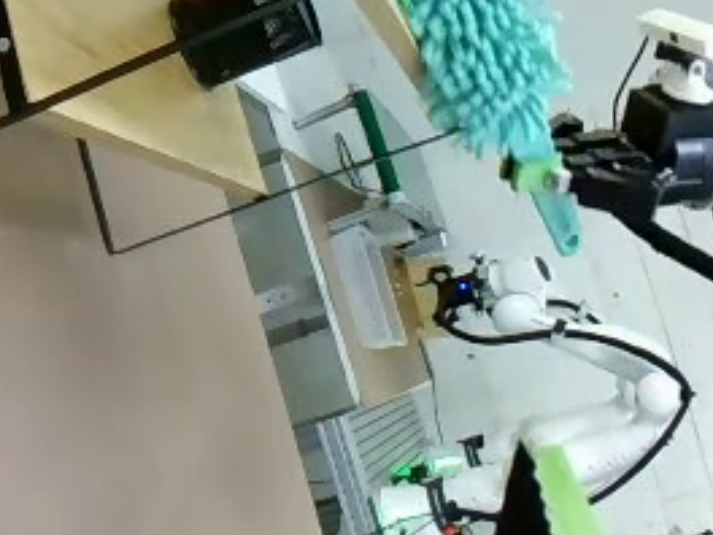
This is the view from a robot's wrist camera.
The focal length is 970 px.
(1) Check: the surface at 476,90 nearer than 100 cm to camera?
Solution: yes
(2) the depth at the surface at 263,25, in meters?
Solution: about 0.729 m
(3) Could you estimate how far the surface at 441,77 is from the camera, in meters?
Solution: about 0.598 m
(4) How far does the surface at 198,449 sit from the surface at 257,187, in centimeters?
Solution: about 27.8 cm
